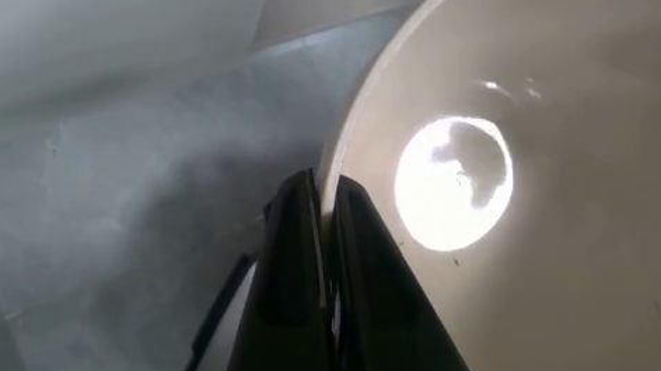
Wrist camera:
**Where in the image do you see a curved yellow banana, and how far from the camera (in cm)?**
Not visible

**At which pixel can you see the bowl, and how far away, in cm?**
(x=541, y=191), 17.6 centimeters

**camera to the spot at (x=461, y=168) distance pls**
17.2 centimeters

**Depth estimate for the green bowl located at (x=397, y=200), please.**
No green bowl in view

